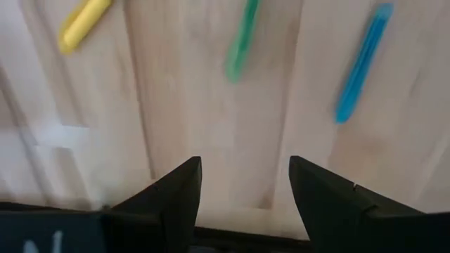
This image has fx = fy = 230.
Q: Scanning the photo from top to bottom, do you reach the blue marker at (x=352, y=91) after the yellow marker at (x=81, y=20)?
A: yes
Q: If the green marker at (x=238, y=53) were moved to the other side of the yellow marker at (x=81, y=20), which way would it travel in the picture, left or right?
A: left
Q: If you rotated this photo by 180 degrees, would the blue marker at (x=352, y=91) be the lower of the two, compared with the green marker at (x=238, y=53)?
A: no
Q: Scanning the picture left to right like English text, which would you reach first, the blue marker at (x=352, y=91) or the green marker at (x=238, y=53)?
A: the green marker
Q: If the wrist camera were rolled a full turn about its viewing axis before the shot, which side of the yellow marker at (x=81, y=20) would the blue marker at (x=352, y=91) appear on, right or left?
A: right
